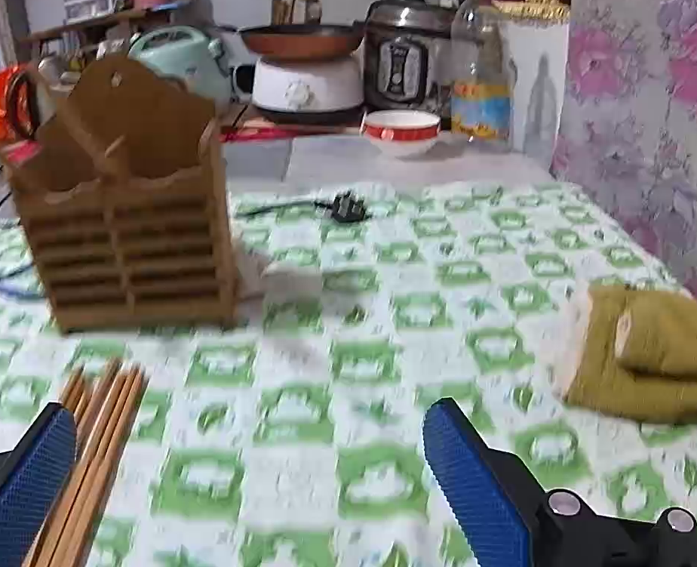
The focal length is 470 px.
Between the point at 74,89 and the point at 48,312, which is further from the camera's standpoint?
the point at 48,312

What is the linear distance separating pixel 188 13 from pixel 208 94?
1531 millimetres

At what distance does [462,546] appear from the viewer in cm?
18.2

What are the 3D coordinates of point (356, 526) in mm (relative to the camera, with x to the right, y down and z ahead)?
(8, 110, 192)

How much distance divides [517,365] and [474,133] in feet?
1.731

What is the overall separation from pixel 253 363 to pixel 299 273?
0.374 ft

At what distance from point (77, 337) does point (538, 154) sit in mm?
826

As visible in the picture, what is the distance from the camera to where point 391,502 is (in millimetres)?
204

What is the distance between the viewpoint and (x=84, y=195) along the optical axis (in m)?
0.258

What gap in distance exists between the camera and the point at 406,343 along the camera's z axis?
307 millimetres

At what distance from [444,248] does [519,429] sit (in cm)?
21.7

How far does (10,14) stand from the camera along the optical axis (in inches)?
64.52

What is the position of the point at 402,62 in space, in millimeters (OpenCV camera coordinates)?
(116, -408, 799)

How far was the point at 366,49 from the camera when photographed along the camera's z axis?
2.797ft

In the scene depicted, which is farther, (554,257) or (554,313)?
(554,257)

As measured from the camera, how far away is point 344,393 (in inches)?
10.49

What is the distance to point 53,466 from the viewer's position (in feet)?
0.277

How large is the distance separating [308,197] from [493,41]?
0.449 metres

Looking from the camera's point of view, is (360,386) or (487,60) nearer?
(360,386)

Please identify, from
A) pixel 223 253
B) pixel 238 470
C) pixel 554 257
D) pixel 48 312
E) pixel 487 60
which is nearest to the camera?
pixel 238 470

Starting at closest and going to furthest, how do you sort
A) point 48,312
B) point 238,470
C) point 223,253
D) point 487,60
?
1. point 238,470
2. point 223,253
3. point 48,312
4. point 487,60

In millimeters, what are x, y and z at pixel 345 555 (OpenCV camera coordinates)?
(4, 118, 179)

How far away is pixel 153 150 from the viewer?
1.008ft
